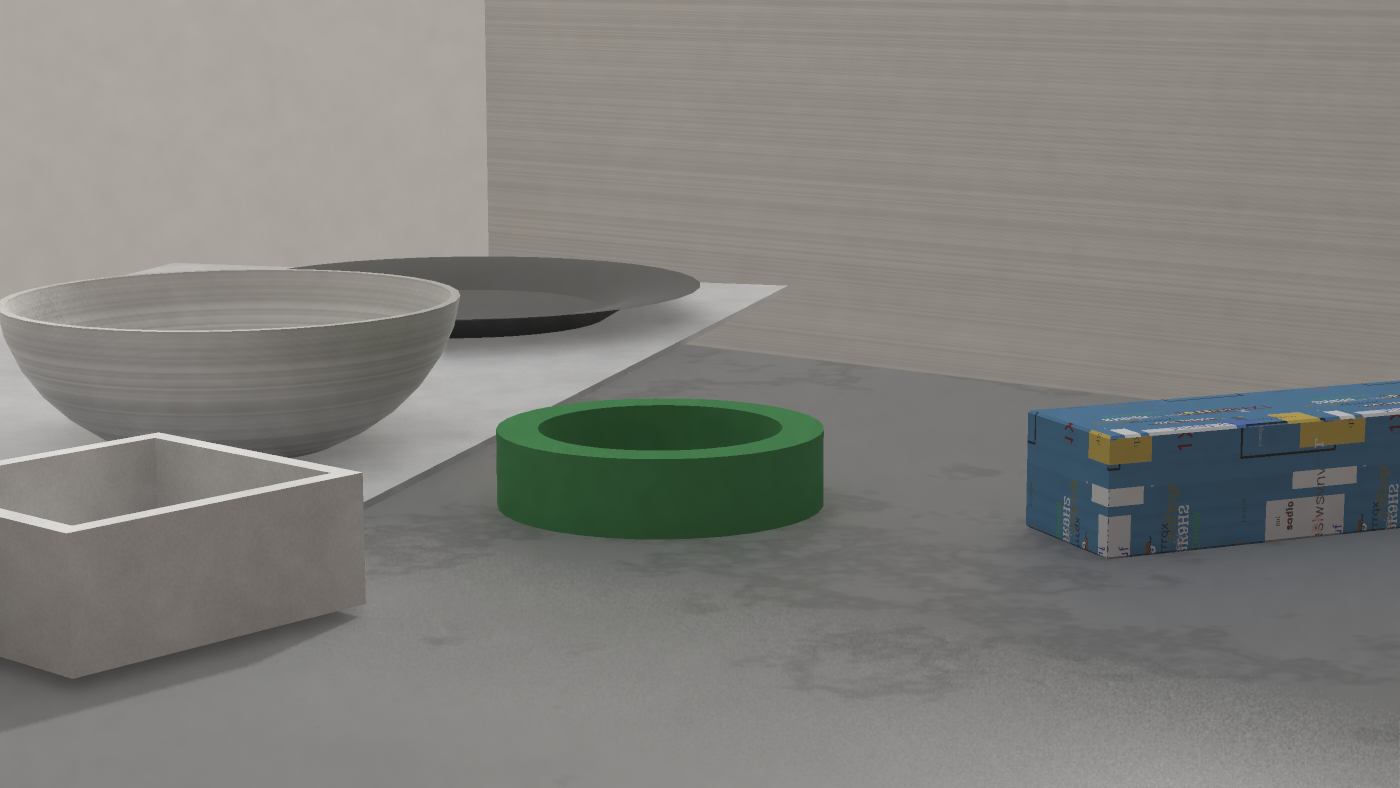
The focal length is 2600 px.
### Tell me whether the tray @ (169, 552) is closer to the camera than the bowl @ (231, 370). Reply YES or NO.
YES.

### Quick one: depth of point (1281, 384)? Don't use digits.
One hundred twenty-six centimetres.

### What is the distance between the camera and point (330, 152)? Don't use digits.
Four hundred seventy-three centimetres.

